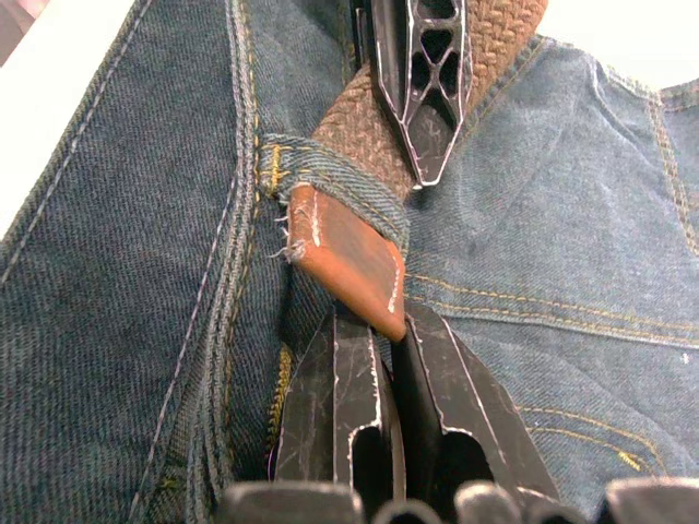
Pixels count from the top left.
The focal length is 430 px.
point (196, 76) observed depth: 11.7 cm
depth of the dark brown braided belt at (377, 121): 11.0 cm
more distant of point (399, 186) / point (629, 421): point (629, 421)
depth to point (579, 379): 13.7 cm
